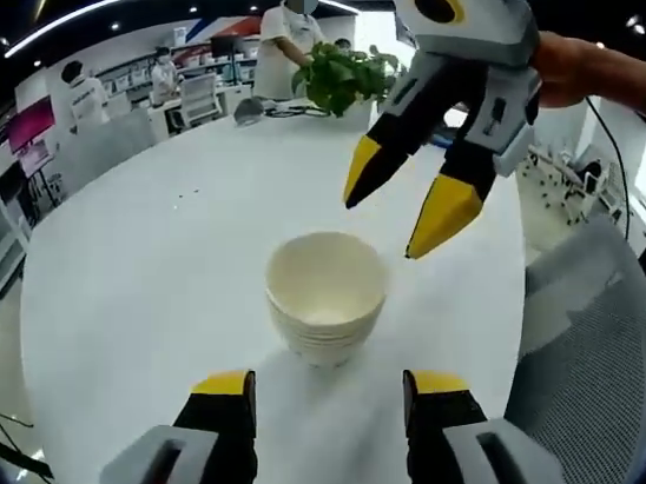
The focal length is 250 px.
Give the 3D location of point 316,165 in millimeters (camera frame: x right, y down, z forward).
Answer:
(-15, -172, 541)

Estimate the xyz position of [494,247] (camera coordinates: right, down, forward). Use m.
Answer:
(0.284, 0.005, 0.343)

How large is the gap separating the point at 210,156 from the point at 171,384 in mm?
601

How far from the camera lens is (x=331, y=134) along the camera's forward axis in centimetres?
72.2

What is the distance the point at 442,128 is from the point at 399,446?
2.648 ft

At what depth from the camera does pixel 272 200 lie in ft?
1.402

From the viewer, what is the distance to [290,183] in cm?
47.7

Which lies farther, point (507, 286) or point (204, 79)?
point (204, 79)

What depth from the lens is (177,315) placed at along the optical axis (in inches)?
9.96

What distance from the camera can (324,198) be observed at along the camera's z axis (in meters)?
0.434

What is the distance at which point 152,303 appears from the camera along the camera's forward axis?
0.861 ft

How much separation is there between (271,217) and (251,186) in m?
0.120

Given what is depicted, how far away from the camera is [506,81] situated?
85 millimetres

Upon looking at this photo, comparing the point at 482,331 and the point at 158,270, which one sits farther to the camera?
the point at 158,270

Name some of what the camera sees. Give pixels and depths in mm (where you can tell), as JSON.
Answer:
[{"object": "white bench", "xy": [144, 257], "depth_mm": 324}, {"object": "mesh chair", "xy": [586, 375]}]

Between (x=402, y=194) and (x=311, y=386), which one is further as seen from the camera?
(x=402, y=194)

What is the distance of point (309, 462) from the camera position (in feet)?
0.481

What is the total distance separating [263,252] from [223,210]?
0.140 meters
